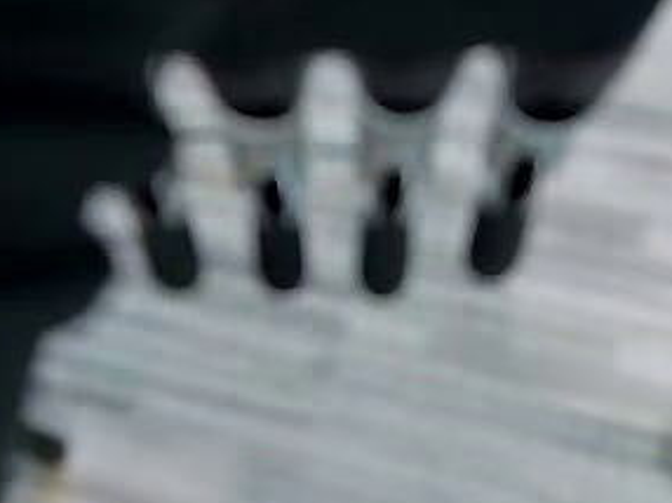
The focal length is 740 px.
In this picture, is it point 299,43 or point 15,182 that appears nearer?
point 15,182

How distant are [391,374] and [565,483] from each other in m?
0.17

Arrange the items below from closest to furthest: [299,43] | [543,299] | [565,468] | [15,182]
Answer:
1. [15,182]
2. [299,43]
3. [565,468]
4. [543,299]

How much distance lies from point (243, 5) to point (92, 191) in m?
0.03

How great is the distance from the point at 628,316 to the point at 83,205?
0.64 meters

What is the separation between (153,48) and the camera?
70mm

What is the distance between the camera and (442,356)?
0.64 metres

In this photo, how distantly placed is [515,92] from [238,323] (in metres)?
0.57

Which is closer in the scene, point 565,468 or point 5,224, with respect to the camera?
point 5,224

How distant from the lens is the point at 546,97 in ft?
0.39

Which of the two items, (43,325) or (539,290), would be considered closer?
(43,325)

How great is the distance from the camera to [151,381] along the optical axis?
652mm

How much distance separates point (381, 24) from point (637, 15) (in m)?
0.03

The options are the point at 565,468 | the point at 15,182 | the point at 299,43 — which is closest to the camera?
the point at 15,182

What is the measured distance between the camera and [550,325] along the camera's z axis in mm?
648

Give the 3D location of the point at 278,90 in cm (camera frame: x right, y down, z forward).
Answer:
(-0.9, -2.6, 13.0)

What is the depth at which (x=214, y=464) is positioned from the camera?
607 mm

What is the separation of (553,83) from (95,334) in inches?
24.76

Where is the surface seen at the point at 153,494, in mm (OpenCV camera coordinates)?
(-153, 202, 598)

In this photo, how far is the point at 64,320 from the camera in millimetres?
77

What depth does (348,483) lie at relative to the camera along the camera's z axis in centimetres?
58.8

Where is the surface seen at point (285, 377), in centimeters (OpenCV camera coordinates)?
(-4.4, 11.0, 64.3)

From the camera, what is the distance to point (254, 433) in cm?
61.8
